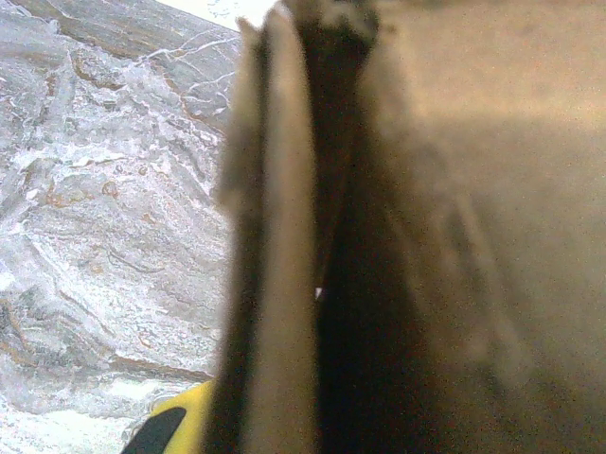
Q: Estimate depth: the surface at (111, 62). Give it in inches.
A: Approx. 14.6 in.
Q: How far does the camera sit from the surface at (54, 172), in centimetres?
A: Approx. 32.9 cm.
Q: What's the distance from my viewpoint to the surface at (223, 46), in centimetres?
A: Approx. 42.1 cm.
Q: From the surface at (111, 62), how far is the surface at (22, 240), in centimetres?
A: Approx. 19.2 cm.
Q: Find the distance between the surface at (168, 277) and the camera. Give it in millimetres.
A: Approx. 344 mm.
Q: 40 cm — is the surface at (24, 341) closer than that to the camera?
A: Yes.
